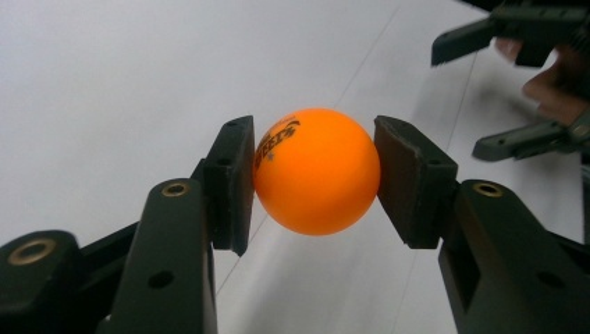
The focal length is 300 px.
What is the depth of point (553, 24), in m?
0.189
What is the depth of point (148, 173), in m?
0.183
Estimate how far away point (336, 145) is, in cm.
7.7
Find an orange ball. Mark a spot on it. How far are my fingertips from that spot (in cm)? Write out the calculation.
Where the fingertips would meet: at (308, 154), depth ≈ 10.8 cm
Orange ball: at (316, 160), depth ≈ 7.4 cm
Forward = object depth − fingertip depth = 7.4 − 10.8 = -3.4 cm
Right of the fingertips ≈ 0.1 cm
Down from the fingertips ≈ 0.3 cm
Distance = √(forward² + right² + down²) = √((-3.4)² + 0.1² + 0.3²) = 3.4 cm
